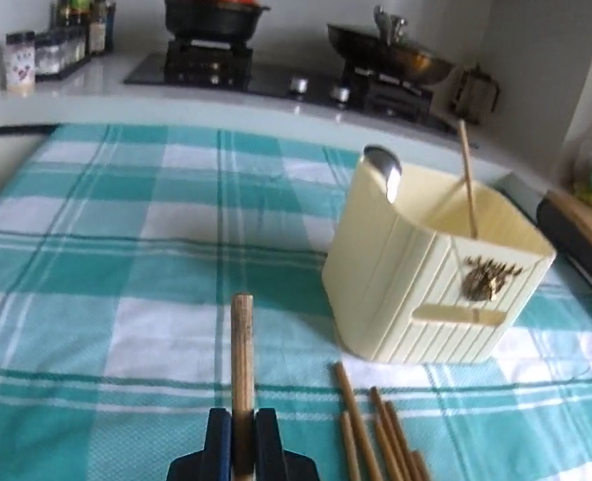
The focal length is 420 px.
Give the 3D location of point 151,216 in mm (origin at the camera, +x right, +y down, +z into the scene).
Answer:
(-151, -28, 424)

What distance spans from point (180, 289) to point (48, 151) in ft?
1.180

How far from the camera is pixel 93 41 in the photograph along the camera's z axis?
904 mm

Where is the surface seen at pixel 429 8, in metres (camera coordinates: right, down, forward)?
(0.440, -0.751, 1.135)

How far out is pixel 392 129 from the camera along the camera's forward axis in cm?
76.3

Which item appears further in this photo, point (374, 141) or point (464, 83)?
point (464, 83)

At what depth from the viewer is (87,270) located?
33.0cm

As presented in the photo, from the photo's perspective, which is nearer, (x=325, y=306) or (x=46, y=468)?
(x=46, y=468)

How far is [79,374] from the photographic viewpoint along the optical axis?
24.2cm

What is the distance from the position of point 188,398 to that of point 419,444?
16.8cm

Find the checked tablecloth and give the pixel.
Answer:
(80, 342)

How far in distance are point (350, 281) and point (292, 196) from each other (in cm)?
22.6

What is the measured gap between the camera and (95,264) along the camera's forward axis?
34.0cm

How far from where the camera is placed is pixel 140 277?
33.8cm

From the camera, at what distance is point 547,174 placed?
3.104 feet

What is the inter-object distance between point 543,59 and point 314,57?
2.220 feet

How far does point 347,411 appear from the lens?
269 millimetres

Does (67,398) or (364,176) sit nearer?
(67,398)
